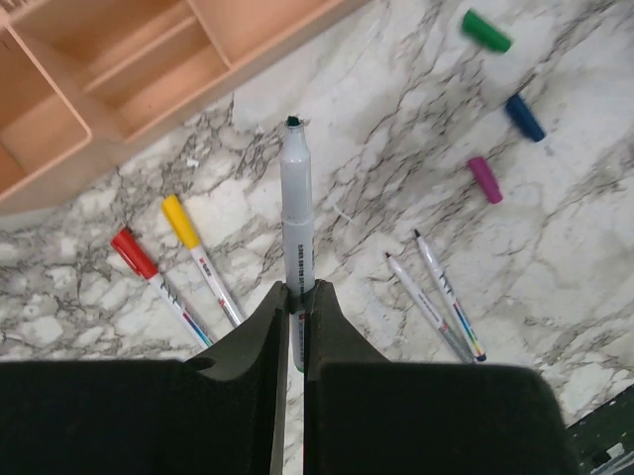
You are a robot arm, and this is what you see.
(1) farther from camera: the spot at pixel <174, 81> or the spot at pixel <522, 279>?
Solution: The spot at pixel <522, 279>
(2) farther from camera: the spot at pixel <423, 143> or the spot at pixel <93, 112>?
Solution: The spot at pixel <423, 143>
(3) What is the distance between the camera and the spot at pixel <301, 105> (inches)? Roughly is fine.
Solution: About 11 in
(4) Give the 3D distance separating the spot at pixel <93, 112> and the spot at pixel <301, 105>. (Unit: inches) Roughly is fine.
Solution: About 5 in
